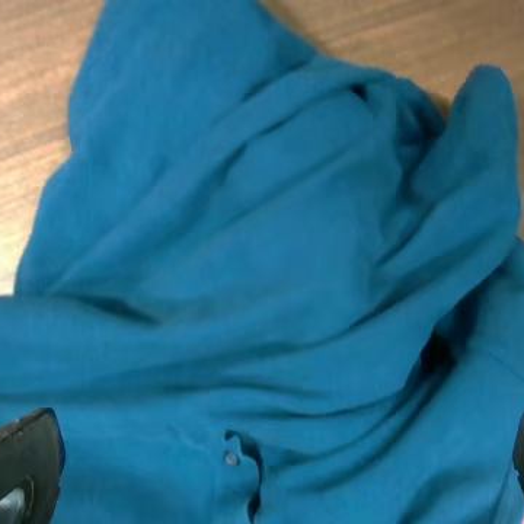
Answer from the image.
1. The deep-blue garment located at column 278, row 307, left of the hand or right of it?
Left
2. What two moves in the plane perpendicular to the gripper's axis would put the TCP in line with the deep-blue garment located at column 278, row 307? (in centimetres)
Left by 1.4 cm; down by 8.6 cm
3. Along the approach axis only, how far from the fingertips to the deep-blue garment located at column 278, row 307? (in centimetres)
~19.8 cm
